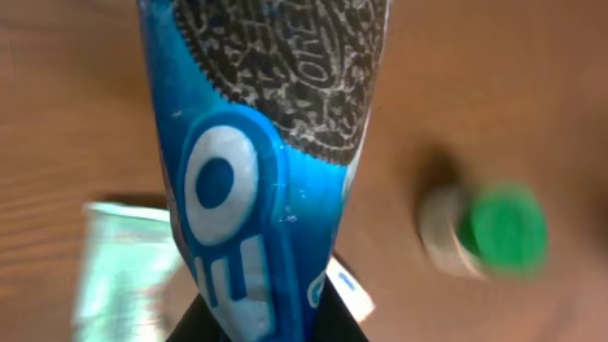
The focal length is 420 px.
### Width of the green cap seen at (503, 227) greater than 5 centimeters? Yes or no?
yes

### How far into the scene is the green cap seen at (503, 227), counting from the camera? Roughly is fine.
32 centimeters or so.

